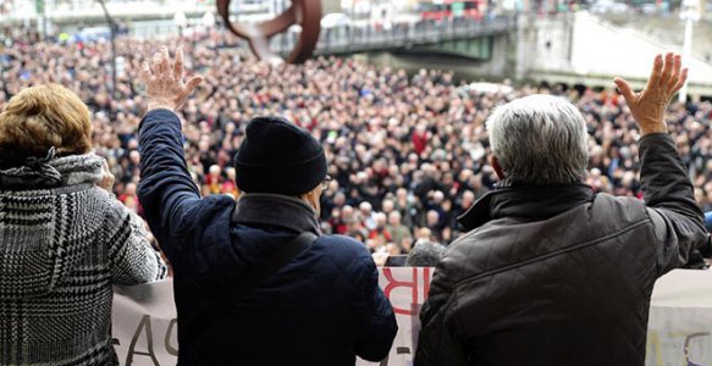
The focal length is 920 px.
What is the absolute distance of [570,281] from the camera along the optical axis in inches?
68.9

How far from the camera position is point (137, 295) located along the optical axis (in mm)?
2494

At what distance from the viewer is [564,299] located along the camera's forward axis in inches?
68.9

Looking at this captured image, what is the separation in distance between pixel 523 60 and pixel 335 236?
52600mm

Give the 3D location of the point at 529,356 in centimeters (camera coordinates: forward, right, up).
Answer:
(176, 33, -33)

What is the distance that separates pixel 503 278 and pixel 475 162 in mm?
11536

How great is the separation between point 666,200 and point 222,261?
940mm

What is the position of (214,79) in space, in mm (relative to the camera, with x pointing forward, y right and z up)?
(22467, -3468, 2526)

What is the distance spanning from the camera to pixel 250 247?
1817 millimetres

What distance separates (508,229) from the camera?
1772 mm

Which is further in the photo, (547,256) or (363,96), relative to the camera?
(363,96)

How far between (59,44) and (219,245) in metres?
31.6

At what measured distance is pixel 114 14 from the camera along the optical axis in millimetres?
60773

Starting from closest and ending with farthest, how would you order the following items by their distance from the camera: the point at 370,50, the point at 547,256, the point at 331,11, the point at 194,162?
1. the point at 547,256
2. the point at 194,162
3. the point at 370,50
4. the point at 331,11

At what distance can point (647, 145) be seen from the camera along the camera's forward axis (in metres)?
2.01

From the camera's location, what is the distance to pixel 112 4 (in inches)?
2574

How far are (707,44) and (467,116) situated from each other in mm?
34085

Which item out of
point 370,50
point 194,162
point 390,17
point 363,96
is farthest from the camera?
point 390,17

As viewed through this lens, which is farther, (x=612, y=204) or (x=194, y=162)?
(x=194, y=162)

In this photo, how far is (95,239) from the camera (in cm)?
196

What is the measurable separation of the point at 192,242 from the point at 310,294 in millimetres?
273

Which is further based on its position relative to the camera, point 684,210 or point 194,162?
point 194,162

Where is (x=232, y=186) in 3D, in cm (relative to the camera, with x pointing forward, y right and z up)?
(959, -129, -3)
